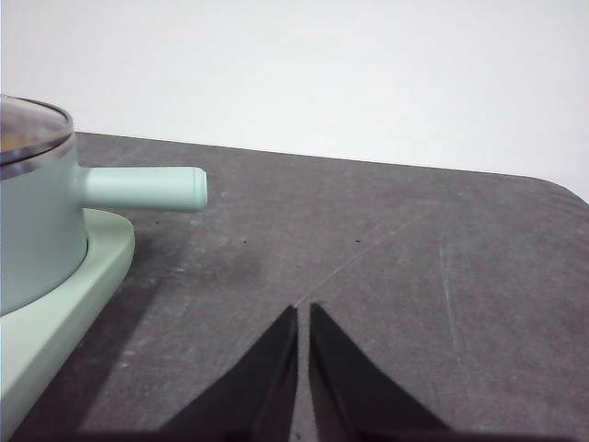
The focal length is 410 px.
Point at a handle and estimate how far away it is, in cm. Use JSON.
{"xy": [143, 186], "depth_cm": 27.2}
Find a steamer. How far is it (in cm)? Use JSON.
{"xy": [32, 226], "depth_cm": 23.7}
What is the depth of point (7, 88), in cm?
69.0
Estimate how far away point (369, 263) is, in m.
0.428
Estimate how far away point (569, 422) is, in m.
0.277
